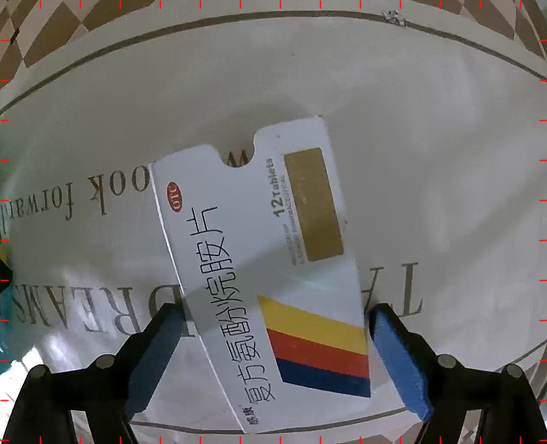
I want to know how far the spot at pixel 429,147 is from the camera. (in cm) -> 10.5 centimetres or so.
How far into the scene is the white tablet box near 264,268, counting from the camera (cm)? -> It's 10.7 centimetres away.
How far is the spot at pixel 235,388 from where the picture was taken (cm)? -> Roughly 11.3 centimetres from the viewpoint.
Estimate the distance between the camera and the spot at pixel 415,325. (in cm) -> Looks like 11.6 centimetres.
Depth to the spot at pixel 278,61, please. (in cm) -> It's about 10.1 centimetres away.
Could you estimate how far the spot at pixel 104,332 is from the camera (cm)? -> 11.6 centimetres, roughly.
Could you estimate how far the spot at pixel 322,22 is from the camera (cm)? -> I'd estimate 9.8 centimetres.
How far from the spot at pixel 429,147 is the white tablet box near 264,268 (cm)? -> About 9.4 centimetres, straight-line.
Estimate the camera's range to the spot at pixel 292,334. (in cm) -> Somewhere near 11.0 centimetres.
